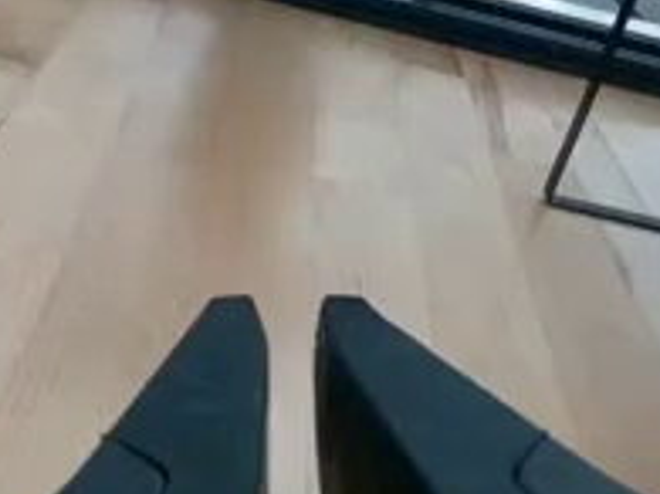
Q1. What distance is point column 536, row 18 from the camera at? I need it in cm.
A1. About 79.0 cm.

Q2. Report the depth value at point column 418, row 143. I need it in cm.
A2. About 58.6 cm.

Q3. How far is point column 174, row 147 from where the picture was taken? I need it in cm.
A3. About 50.3 cm.

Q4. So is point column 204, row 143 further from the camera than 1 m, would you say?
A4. No.

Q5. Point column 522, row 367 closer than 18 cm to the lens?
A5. No.

